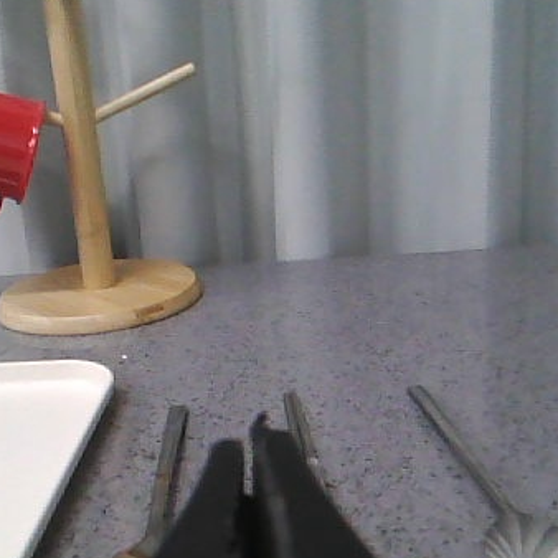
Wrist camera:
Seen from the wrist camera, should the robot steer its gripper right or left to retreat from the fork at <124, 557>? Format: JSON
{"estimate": "right"}
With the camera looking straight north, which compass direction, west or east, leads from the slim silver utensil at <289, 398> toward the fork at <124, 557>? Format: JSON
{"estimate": "west"}
